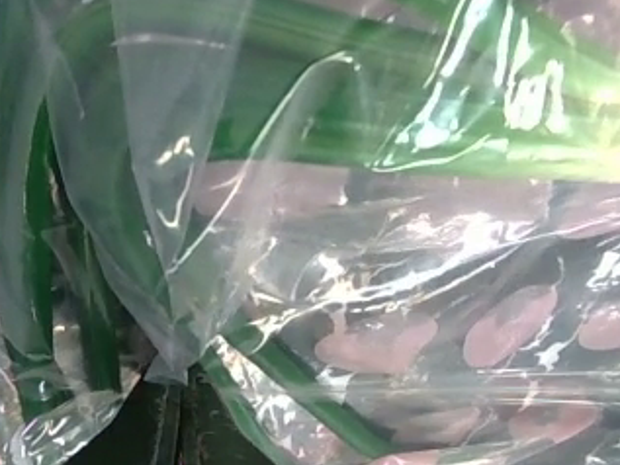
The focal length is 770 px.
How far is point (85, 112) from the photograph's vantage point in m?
0.110

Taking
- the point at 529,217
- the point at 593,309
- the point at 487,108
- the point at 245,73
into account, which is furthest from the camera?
the point at 593,309

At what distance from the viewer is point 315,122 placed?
0.129 m

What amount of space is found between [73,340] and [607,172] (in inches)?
4.26

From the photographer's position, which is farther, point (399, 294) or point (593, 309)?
point (593, 309)

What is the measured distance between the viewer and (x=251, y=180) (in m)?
0.129

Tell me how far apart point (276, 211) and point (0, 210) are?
4.7 cm

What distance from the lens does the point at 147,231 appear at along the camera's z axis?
0.123 m

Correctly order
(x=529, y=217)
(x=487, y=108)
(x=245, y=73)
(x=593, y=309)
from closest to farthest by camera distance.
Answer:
(x=245, y=73) < (x=487, y=108) < (x=529, y=217) < (x=593, y=309)

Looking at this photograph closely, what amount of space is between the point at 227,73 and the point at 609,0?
0.069 metres

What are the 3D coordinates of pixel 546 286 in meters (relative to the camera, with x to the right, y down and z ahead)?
(0.051, 0.012, 0.174)

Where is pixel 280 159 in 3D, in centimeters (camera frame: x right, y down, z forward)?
(-0.5, -1.2, 12.9)

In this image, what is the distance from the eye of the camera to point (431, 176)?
5.66 inches

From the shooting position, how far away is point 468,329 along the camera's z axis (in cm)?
17.2

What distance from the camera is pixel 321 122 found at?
0.424 feet

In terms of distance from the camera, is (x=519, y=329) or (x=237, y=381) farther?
(x=519, y=329)

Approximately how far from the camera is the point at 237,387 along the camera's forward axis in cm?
15.0

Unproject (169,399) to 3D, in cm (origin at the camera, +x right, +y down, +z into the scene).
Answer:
(-2.2, 2.6, 11.6)

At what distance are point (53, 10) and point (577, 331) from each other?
139 mm

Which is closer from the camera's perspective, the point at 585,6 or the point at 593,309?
the point at 585,6

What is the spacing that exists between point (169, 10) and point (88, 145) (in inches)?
0.90

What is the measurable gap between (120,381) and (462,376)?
0.083 m

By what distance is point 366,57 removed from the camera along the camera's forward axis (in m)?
0.126
